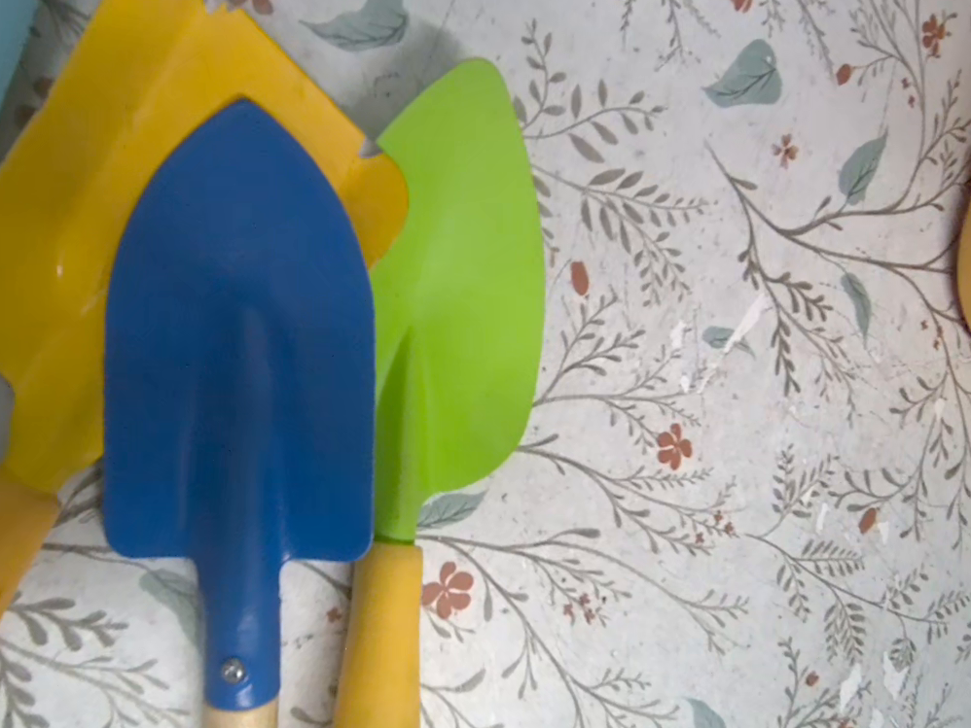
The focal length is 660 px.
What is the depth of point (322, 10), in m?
0.159
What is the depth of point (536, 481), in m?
0.192
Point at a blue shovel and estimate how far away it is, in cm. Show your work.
Pixel: (239, 294)
Edge pixels: (112, 545), (366, 547)
Apparent span = √((366 − 112)² + (547 − 545)²) = 254 px
Real span ≈ 5.6 cm
Depth = focal length × real span / apparent span = 660 × 5.6 / 254 = 14.6 cm
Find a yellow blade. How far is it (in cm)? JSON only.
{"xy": [174, 54], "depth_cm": 12.6}
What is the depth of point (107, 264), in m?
0.133
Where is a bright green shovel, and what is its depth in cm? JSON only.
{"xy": [460, 301], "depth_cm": 16.4}
